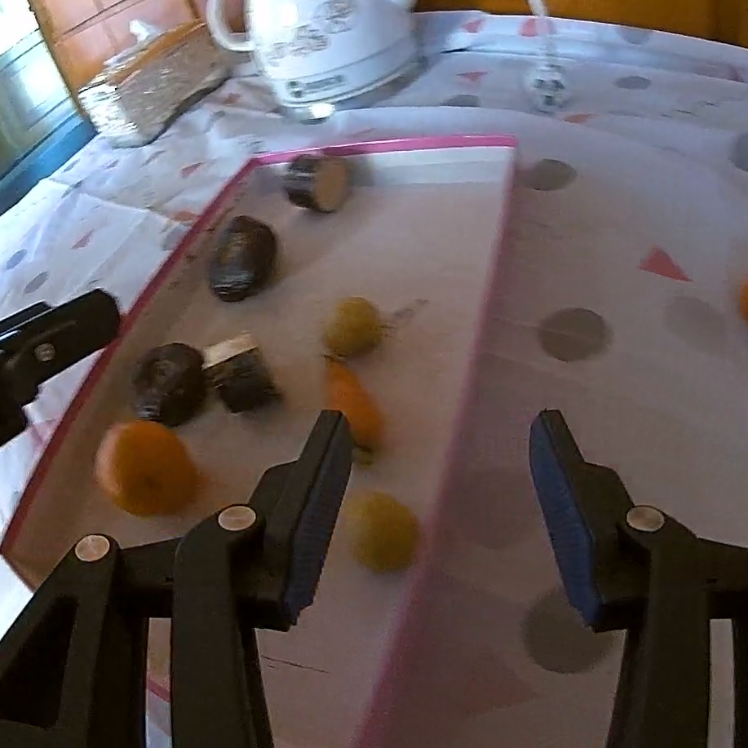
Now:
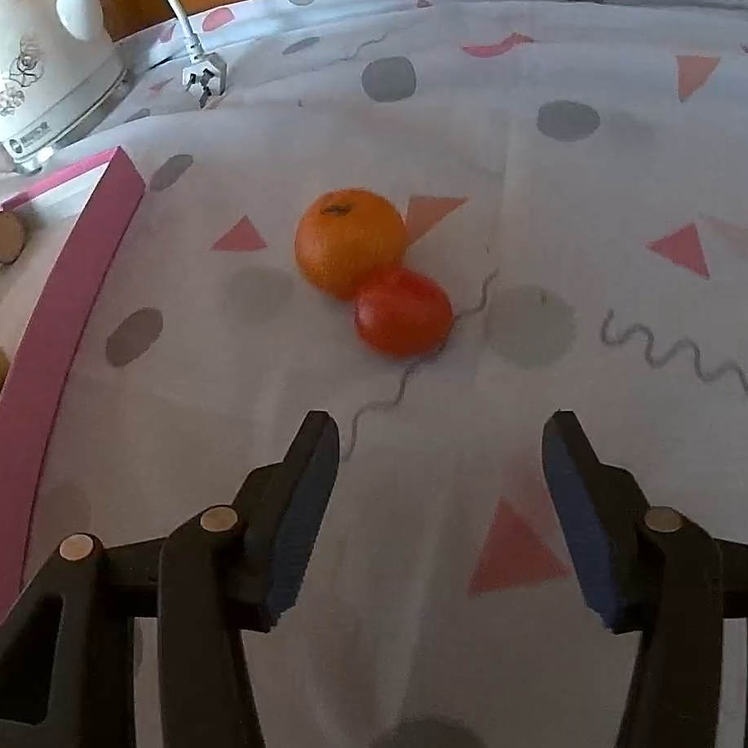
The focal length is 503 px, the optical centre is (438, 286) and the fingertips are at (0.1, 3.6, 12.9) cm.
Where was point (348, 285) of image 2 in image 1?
out of view
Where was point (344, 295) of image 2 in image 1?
out of view
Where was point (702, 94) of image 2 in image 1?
out of view
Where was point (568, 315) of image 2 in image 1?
out of view
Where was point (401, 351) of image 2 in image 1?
out of view
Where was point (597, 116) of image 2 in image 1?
out of view
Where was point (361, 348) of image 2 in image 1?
out of view
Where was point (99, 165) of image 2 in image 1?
[490, 146]
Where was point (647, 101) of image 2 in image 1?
out of view
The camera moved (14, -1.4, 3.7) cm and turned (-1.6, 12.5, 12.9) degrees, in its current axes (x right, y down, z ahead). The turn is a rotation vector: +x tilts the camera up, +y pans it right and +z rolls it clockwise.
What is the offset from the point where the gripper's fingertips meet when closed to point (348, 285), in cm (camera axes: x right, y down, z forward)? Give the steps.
Same point in image 1: out of view, so can't triangulate
Depth: about 16.4 cm
Right of the camera = (x - centre x) * depth / focal length = (348 - 438) * 16.4 / 503 = -2.9 cm
Down from the camera = (y - centre y) * depth / focal length = (285 - 286) * 16.4 / 503 = 0.0 cm
Offset = (right, down, depth) - fingertips = (-2.9, 0.0, 16.4) - (0.1, 3.6, 12.9) = (-3.0, -3.6, 3.5) cm
If I closed now, would that point be between the fingertips? no
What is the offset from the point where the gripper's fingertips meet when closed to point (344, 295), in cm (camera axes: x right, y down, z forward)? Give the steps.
Same point in image 1: out of view, so can't triangulate
Depth: about 16.8 cm
Right of the camera = (x - centre x) * depth / focal length = (344 - 438) * 16.8 / 503 = -3.1 cm
Down from the camera = (y - centre y) * depth / focal length = (295 - 286) * 16.8 / 503 = 0.3 cm
Offset = (right, down, depth) - fingertips = (-3.1, 0.3, 16.8) - (0.1, 3.6, 12.9) = (-3.2, -3.3, 3.9) cm
If I closed now, would that point be between the fingertips? no
